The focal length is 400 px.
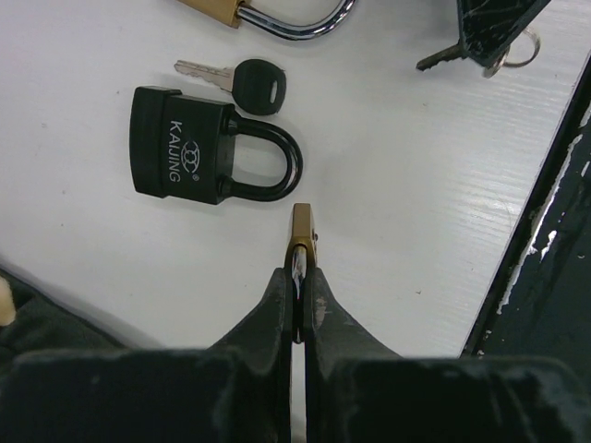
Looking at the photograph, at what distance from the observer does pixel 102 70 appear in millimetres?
230

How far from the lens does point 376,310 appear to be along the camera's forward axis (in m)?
0.229

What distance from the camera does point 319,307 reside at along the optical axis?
0.099 metres

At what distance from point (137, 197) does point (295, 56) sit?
0.131 m

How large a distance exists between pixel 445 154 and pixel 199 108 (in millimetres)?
121

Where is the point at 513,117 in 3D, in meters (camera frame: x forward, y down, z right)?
(0.176, -0.047, 0.099)

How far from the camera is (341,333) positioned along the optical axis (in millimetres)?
83

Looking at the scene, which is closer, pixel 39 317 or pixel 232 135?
pixel 232 135

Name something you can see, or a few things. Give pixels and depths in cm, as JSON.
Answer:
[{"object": "black padlock", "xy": [186, 158], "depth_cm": 20.2}]

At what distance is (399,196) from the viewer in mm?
203

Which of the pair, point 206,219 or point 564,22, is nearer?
point 564,22

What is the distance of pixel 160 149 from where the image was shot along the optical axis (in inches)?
8.05

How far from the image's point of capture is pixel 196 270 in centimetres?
25.7

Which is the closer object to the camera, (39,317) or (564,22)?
(564,22)

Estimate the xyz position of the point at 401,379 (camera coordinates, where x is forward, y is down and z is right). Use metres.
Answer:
(0.033, 0.013, 0.009)

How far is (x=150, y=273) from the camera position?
10.59 inches

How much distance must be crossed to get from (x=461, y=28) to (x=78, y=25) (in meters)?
0.203

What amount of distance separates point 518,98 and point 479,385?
7.00 inches
